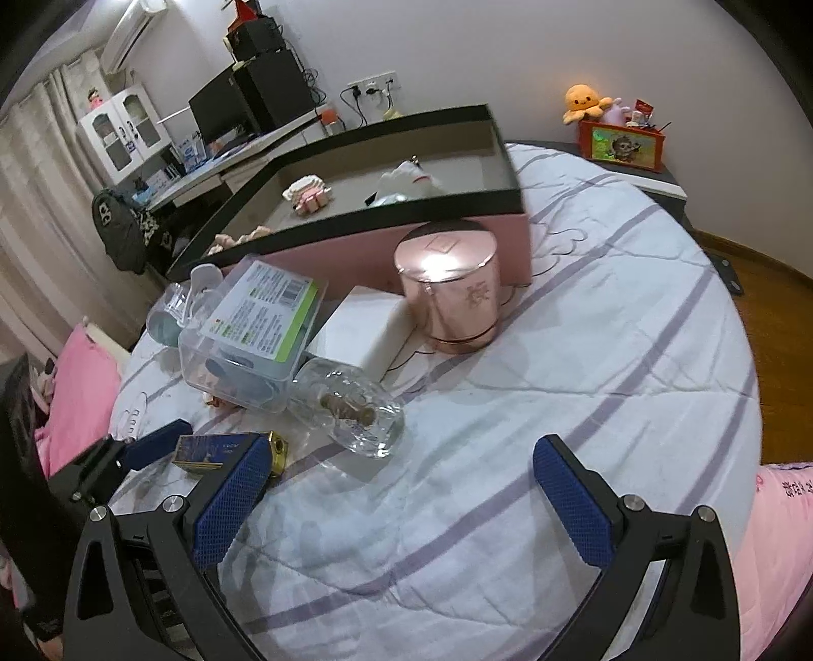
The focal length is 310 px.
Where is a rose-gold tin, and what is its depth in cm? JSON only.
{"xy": [447, 290], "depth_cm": 12.5}
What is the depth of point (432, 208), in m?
0.14
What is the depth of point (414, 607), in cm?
8.8
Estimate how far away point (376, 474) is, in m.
0.13
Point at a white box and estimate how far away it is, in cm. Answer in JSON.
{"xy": [361, 326], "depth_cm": 15.8}
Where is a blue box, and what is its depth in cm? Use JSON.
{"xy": [218, 450], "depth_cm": 13.5}
